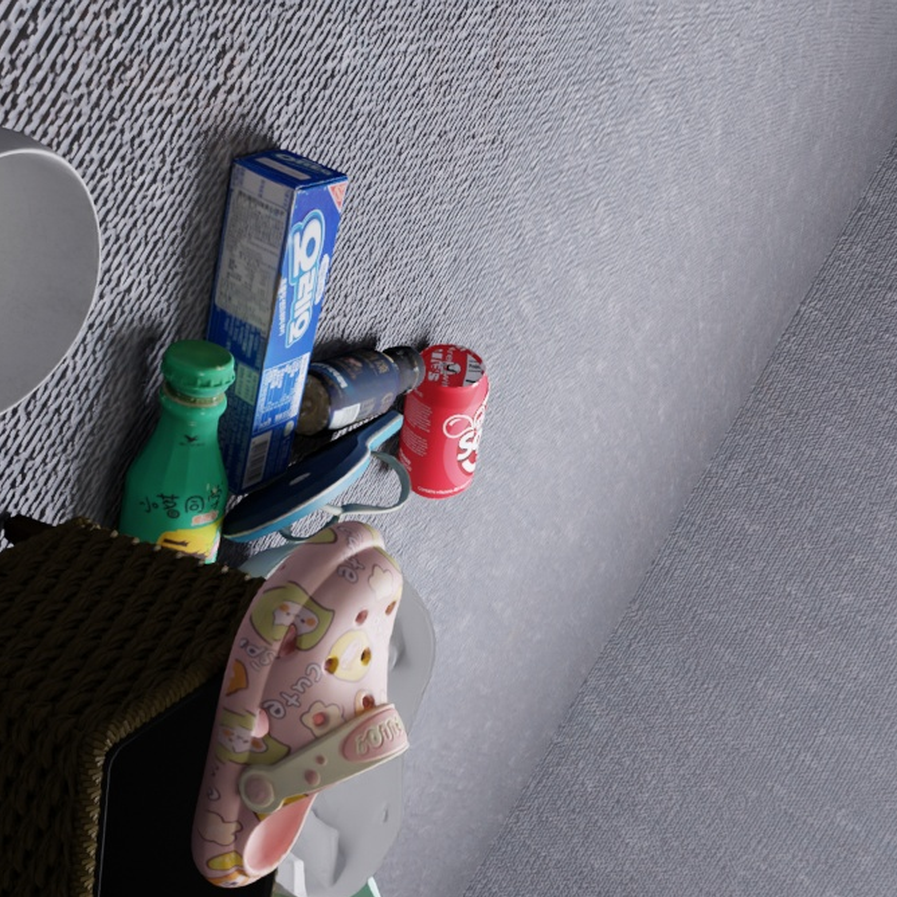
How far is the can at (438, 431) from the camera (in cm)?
114.6
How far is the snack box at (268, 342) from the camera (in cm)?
81.1
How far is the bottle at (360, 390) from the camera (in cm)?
97.5
